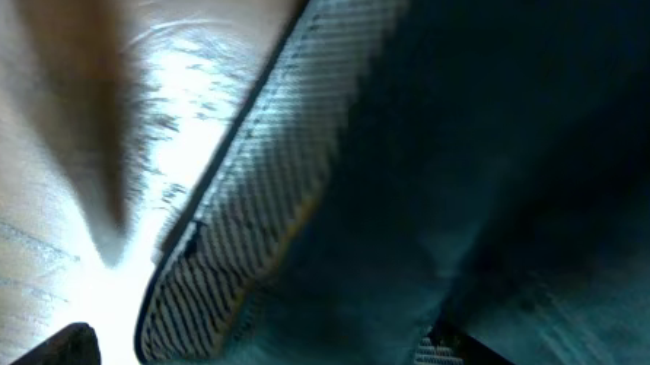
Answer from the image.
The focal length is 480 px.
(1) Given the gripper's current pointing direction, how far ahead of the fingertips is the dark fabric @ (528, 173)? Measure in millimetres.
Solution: Looks like 8 millimeters.
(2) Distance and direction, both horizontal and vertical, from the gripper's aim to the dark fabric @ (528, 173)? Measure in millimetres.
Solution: The offset is 51 millimeters right and 35 millimeters up.
